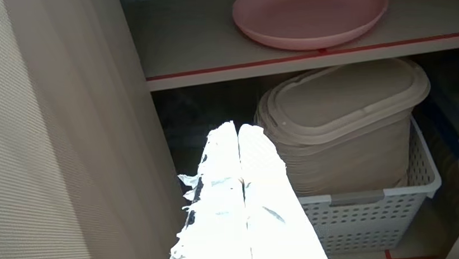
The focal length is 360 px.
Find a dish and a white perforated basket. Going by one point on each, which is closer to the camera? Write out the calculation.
Dish: at (311, 8), depth ≈ 50.1 cm
White perforated basket: at (368, 217), depth ≈ 59.3 cm
Comparison: 50.1 < 59.3
Closer: dish
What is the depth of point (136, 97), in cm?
39.3
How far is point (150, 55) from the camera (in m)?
0.488
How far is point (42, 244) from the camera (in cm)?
21.0
